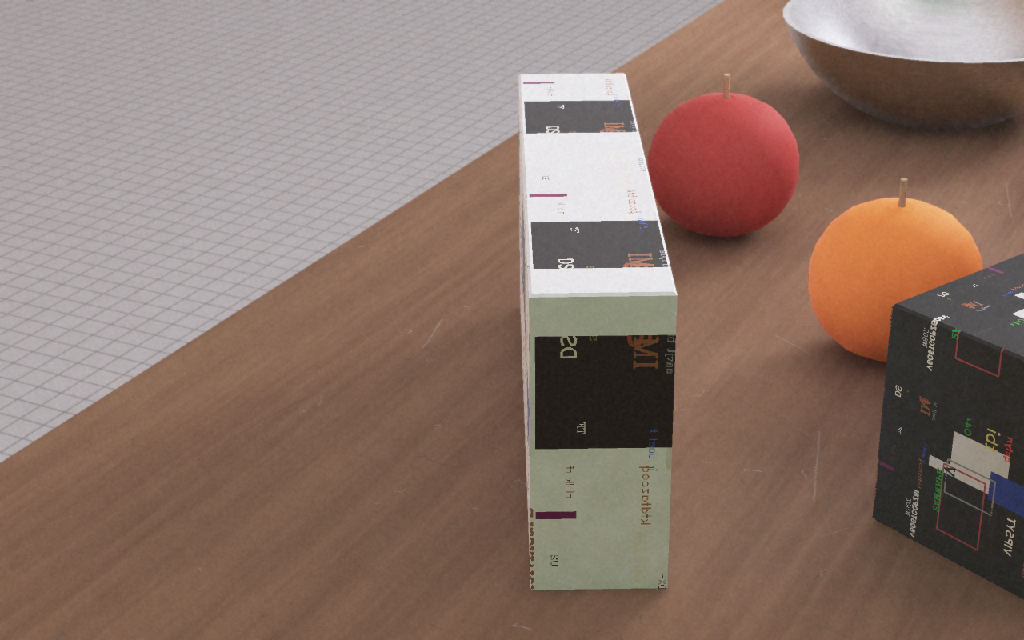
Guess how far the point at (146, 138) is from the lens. Roughly 2.808 meters.
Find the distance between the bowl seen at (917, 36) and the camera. Somewhere near 0.940 meters.
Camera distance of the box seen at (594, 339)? It's about 0.465 meters away.
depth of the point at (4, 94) About 3.027 meters.
